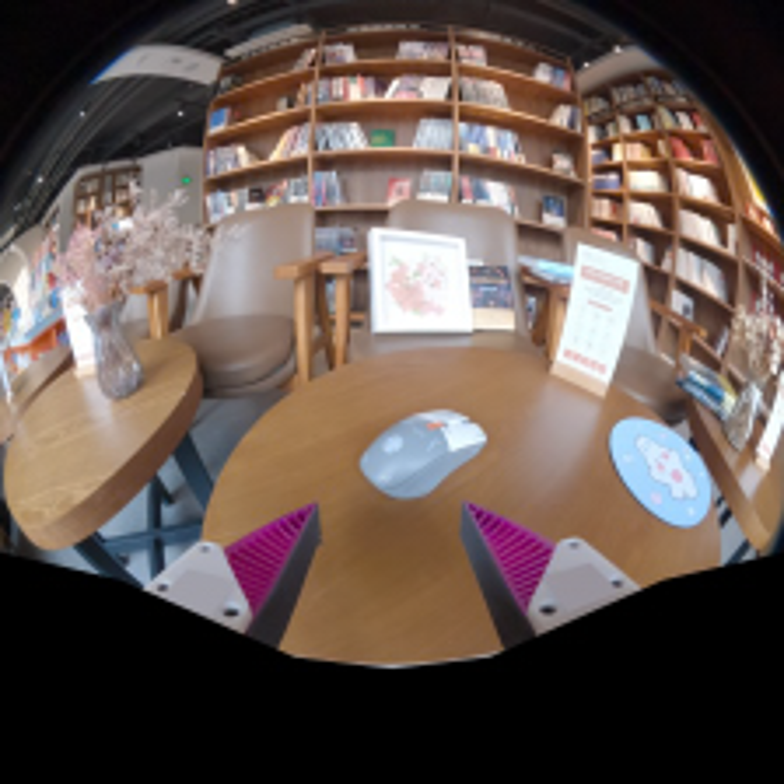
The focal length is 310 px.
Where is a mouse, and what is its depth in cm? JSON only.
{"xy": [418, 453], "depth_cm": 24.9}
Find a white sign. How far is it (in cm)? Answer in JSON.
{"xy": [607, 285], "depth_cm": 34.2}
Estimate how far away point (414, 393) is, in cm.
38.8
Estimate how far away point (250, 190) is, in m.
1.55
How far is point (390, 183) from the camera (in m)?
1.68
